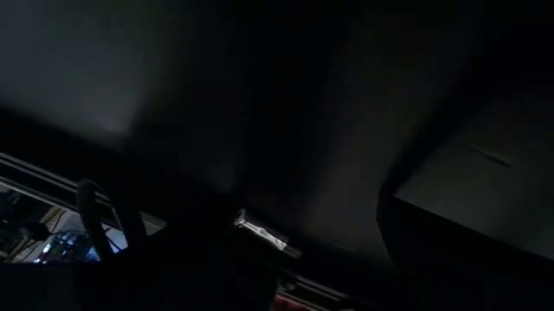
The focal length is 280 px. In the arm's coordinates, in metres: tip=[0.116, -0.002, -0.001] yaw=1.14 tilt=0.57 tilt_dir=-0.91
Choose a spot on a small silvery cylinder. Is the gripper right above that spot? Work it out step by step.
Small silvery cylinder: at (260, 231)
Going straight down, the gripper lands at: (311, 182)
Offset right in the image: about -0.025 m
Offset up in the image: about -0.050 m
Image right, in the arm's axes = (cos(yaw), sin(yaw)) = (cos(1.14), sin(1.14)) = (0.418, 0.909)
Image up, in the arm's axes = (-sin(yaw), cos(yaw)) = (-0.909, 0.418)
Move = offset right * image right + offset up * image up = -0.025 * (0.418, 0.909) + (-0.050) * (-0.909, 0.418) = (0.035, -0.044) m
Target = tip + move = (0.116, -0.002) + (0.035, -0.044) = (0.151, -0.046) m
Distance to move = sqrt(0.035^2 + (-0.044)^2) = 0.056 m
Lined up (within 0.02 m)? 0.056 >= 0.02, so no
